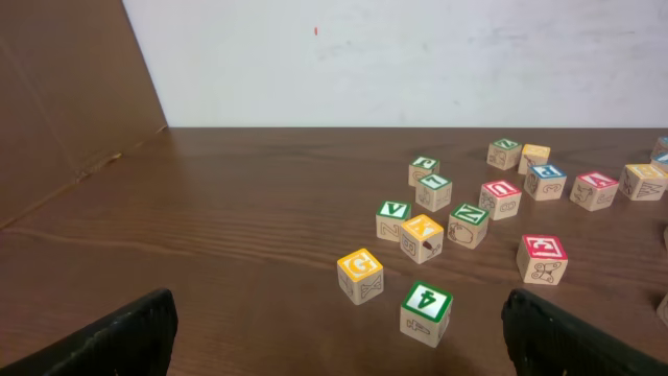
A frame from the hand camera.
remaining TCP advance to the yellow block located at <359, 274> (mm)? Roughly 150 millimetres
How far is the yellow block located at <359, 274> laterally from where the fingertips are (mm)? Right 20 millimetres
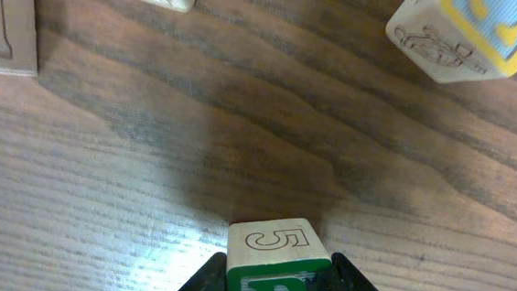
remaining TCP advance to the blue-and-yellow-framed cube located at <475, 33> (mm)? Roughly 11 millimetres
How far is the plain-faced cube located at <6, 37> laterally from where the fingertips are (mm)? Left 71 millimetres
